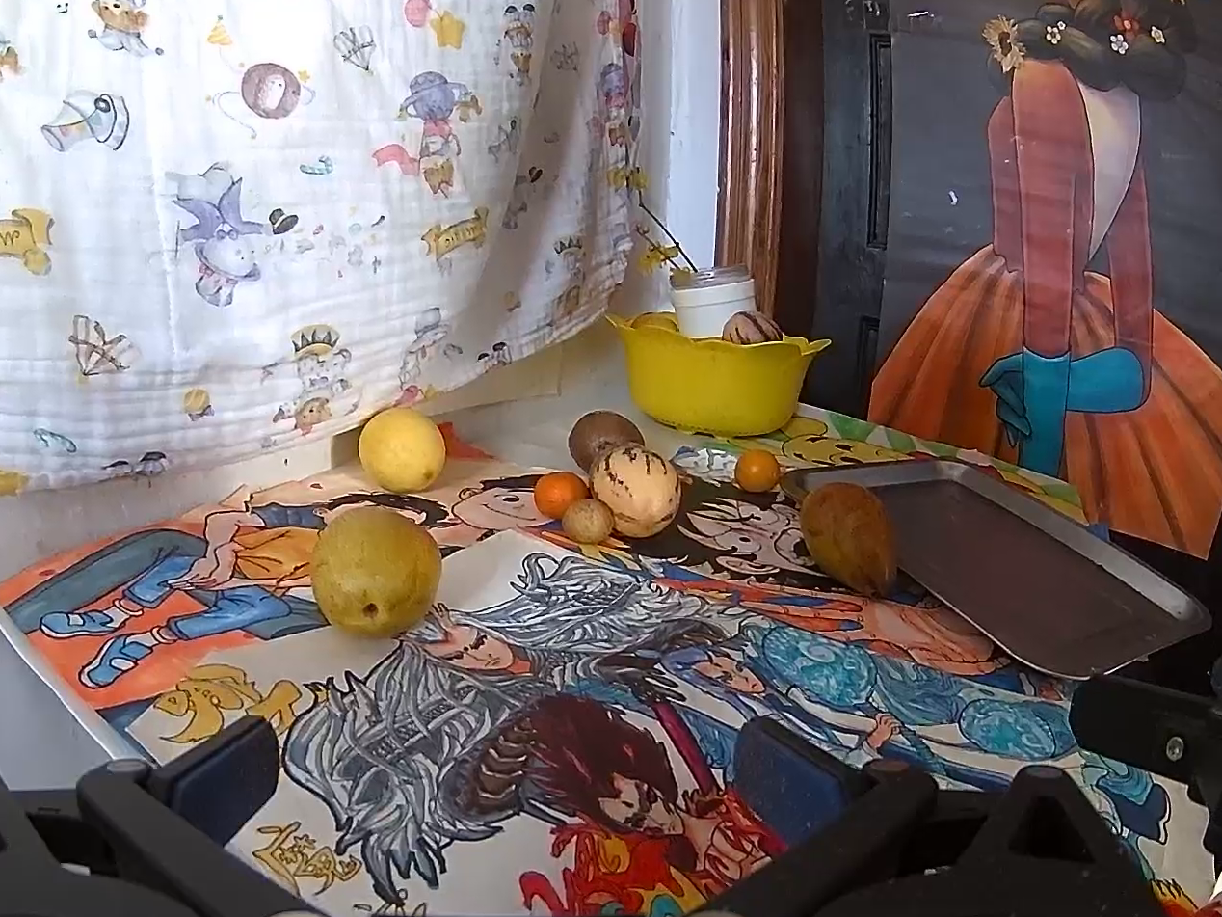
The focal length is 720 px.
<question>Does the lemon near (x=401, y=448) have a width smaller than 4 cm?</question>
<answer>no</answer>
<question>left or right: which way does the lemon go to reach the printed white cloth near (x=101, y=178)?</question>
<answer>left</answer>
<question>Getting the white jar to the lemon means moving it which way on screen, right or left?</question>
<answer>left</answer>
